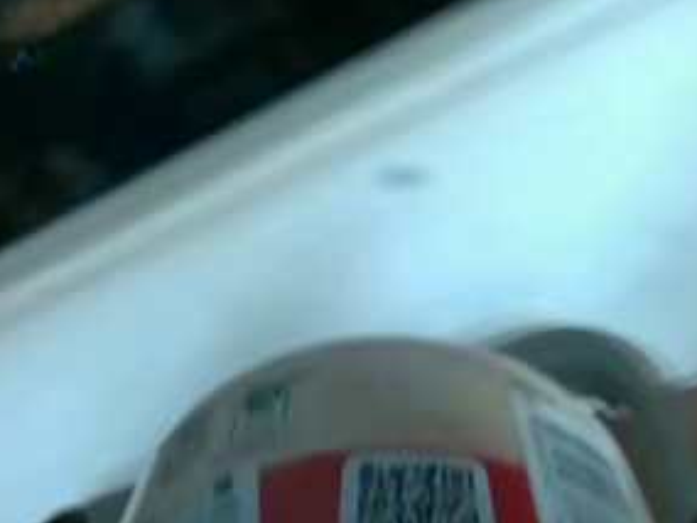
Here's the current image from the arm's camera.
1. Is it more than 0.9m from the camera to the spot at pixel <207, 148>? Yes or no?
no
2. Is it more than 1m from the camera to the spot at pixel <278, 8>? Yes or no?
no
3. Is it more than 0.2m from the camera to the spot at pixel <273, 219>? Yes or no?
yes
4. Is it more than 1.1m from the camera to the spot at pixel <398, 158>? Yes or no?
no
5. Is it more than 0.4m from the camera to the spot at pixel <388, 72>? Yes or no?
yes
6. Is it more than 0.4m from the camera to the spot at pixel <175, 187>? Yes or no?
yes
